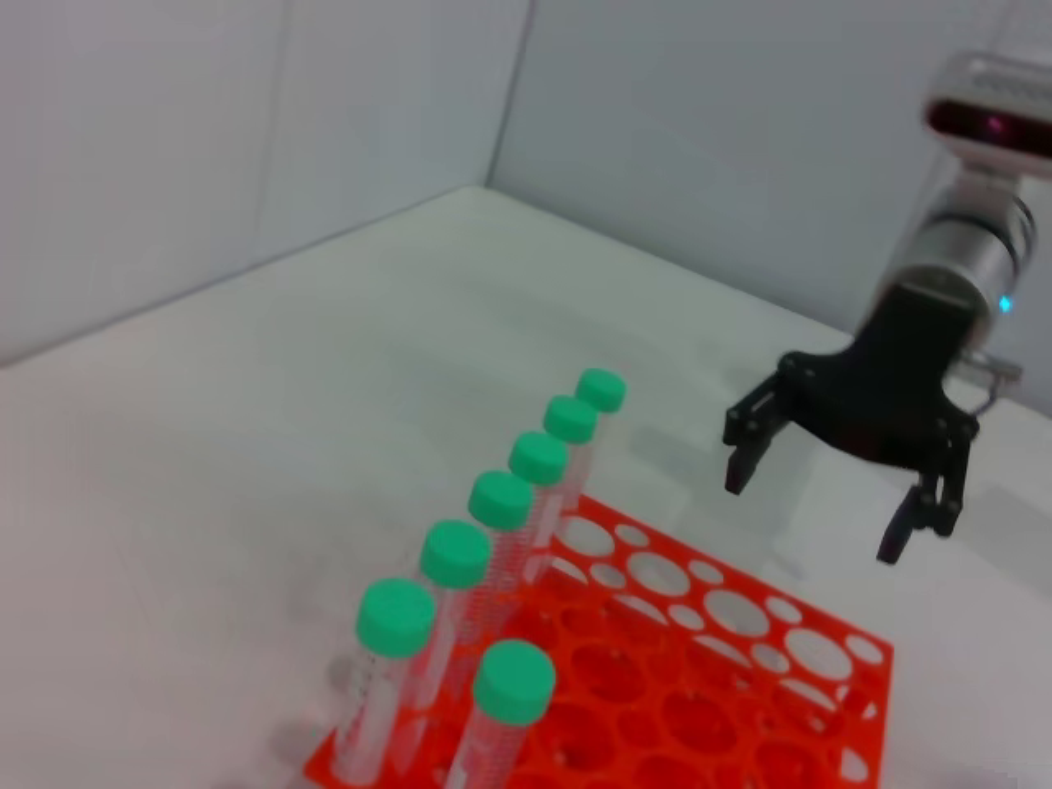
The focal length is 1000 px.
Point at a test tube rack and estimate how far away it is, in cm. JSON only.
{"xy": [707, 681], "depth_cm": 38.8}
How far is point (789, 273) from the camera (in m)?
0.926
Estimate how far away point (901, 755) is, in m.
0.463
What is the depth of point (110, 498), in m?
0.452
